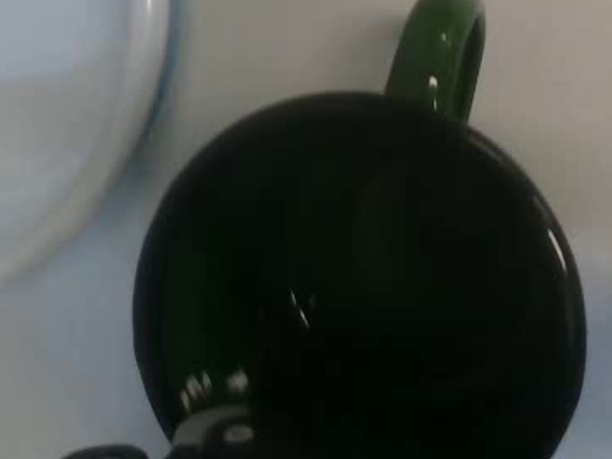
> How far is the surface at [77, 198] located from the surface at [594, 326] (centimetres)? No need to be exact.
13 cm
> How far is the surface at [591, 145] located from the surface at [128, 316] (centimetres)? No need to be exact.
14 cm
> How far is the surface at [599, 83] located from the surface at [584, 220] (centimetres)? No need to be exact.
3 cm
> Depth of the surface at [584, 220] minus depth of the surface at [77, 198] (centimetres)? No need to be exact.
4 cm
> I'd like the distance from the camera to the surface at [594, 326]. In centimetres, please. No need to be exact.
26 cm
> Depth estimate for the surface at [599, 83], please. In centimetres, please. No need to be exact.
25 cm
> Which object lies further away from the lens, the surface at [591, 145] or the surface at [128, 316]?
The surface at [128, 316]
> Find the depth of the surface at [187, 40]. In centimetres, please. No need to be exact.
28 cm
